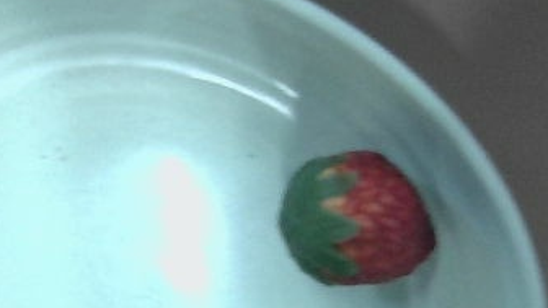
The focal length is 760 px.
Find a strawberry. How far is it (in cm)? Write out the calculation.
Location: (353, 217)
Endpoints: (286, 241), (419, 197)
Span in the image = √((419 - 286)² + (241 - 197)²) = 140 px
Actual span ≈ 3.1 cm
Distance from the camera = focal length · actual span / span in the image = 760 · 3.1 / 140 = 16.8 cm
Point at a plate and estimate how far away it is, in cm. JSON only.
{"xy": [26, 160], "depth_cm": 19.0}
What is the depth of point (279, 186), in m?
0.182
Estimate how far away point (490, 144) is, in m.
0.175
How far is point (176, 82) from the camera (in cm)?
17.2
